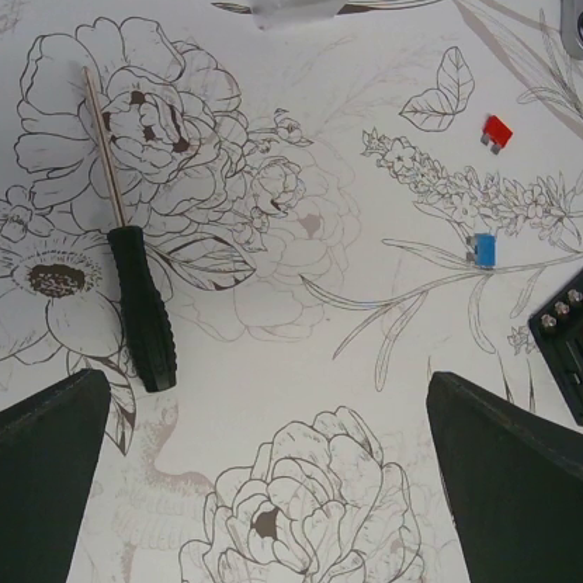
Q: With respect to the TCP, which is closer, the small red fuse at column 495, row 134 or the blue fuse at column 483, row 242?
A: the blue fuse
